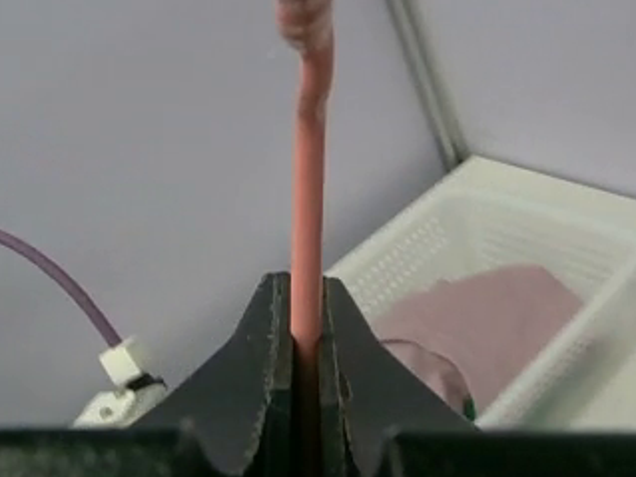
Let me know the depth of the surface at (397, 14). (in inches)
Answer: 40.1in.
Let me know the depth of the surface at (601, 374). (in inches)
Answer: 29.1in.
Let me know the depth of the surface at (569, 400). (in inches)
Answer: 28.7in.
